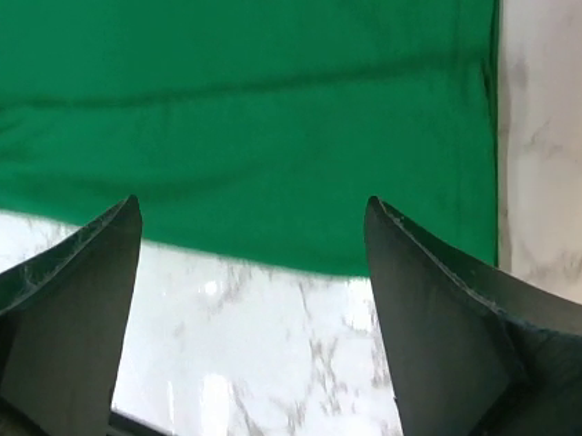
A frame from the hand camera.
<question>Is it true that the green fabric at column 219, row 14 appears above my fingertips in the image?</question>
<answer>Yes.</answer>
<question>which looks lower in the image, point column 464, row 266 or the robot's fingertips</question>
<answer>Point column 464, row 266.</answer>
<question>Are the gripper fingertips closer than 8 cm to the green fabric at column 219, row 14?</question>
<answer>No.</answer>
